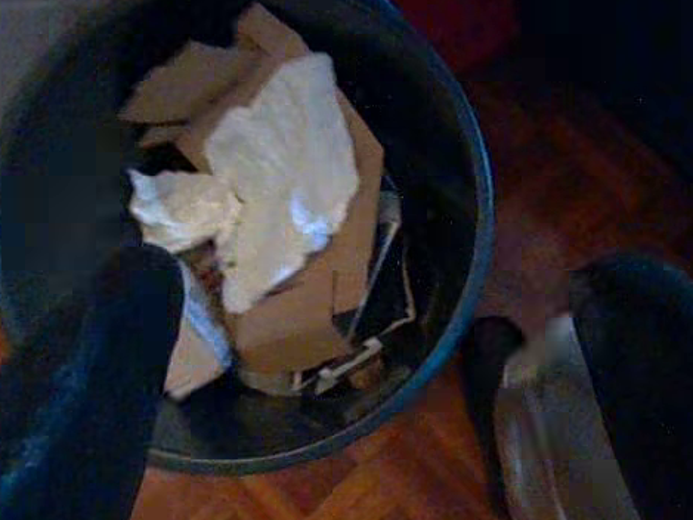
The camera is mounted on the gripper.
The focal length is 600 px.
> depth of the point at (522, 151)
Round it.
Its depth is about 57 cm.
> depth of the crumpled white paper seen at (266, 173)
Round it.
Its depth is about 39 cm.
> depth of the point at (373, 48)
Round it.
Its depth is about 31 cm.
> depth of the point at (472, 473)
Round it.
Its depth is about 54 cm.
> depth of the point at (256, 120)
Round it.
Its depth is about 37 cm.
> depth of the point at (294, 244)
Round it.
Its depth is about 35 cm.
